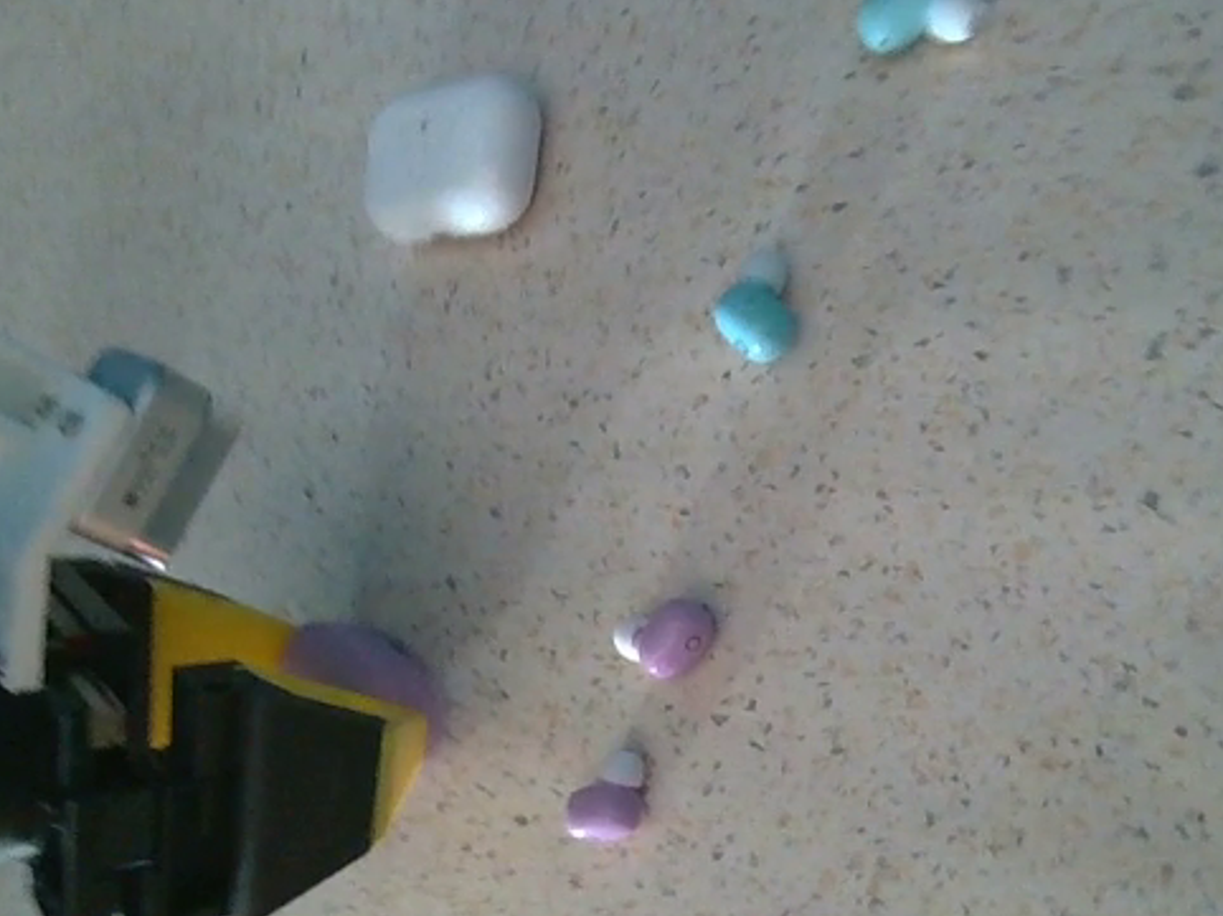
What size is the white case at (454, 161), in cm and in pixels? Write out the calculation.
Actual size ≈ 4.2 cm
Edge pixels: (446, 85), (462, 236)
Apparent size = √((462 − 446)² + (236 − 85)²) = 152 px
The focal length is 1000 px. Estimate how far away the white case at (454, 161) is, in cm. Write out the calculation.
Depth = focal length × actual size ÷ apparent size = 1000 × 4.2 ÷ 152 = 27.6 cm
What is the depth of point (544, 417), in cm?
28.8
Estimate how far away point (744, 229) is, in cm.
25.5
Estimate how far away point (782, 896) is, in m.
0.245
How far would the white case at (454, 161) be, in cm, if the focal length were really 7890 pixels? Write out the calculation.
Depth = focal length × actual size ÷ apparent size = 7890 × 4.2 ÷ 152 = 218.0 cm
